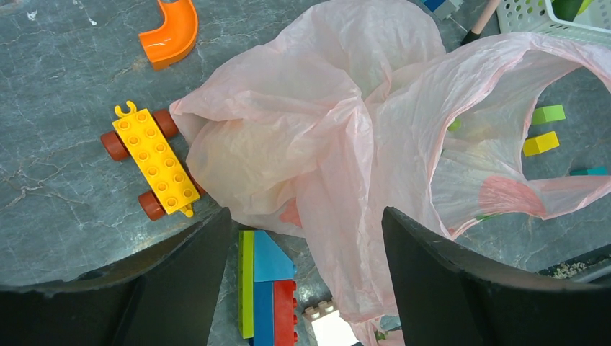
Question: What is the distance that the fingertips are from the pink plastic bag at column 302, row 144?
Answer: About 3.3 inches

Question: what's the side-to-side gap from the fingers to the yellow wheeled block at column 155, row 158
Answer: Left 5.4 inches

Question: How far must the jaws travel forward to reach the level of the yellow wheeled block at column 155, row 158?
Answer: About 4.2 inches

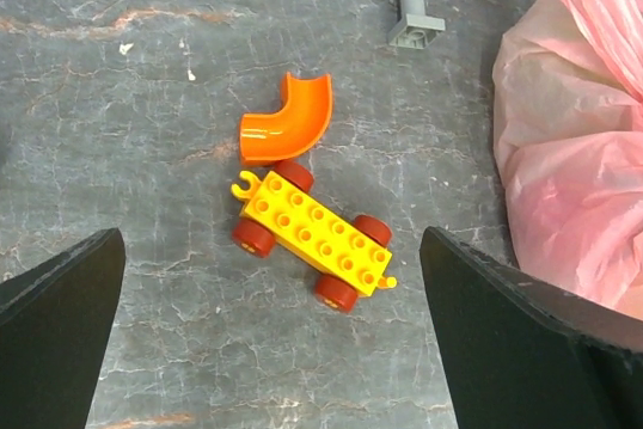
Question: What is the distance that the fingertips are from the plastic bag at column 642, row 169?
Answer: About 10.1 inches

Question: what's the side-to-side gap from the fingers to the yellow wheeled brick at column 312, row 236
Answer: Right 0.9 inches

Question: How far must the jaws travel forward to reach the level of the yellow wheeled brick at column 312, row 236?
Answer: About 3.8 inches

